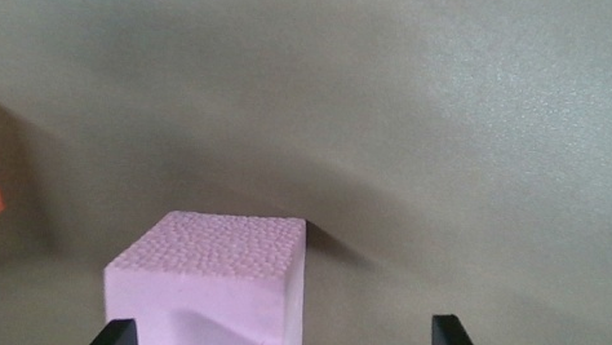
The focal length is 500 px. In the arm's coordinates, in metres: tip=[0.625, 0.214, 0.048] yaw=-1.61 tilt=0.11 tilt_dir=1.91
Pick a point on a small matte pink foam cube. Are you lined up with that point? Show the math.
Small matte pink foam cube: pixel (208, 286)
Going straight down, the gripper lands at: (287, 320)
Offset right in the picture ≈ -0.025 m
Offset up in the picture ≈ 0.012 m
Picture right, in the arm's axes = (cos(yaw), sin(yaw)) = (cos(-1.61), sin(-1.61)) = (-0.039, -0.999)
Picture up, in the arm's axes = (-sin(yaw), cos(yaw)) = (0.999, -0.039)
Move = offset right × picture right + offset up × picture up = -0.025 × (-0.039, -0.999) + 0.012 × (0.999, -0.039) = (0.013, 0.025) m
Goal = tip + move = (0.625, 0.214) + (0.013, 0.025) = (0.638, 0.239) m
Length of the move = √(0.013² + 0.025²) = 0.028 m
Lined up (within 0.02 m)? 0.028 ≥ 0.02, so no
